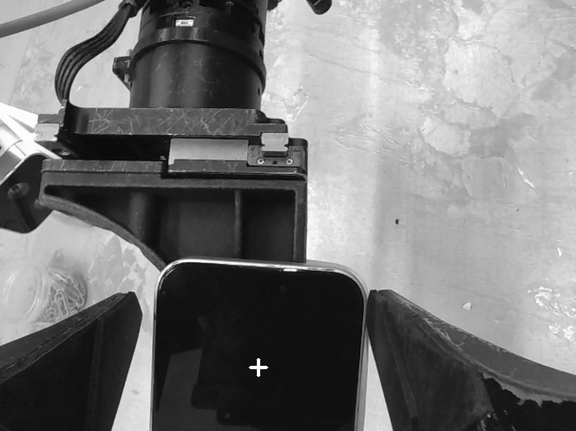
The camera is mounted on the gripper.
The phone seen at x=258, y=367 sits 0.024 m from the gripper's fingertips.
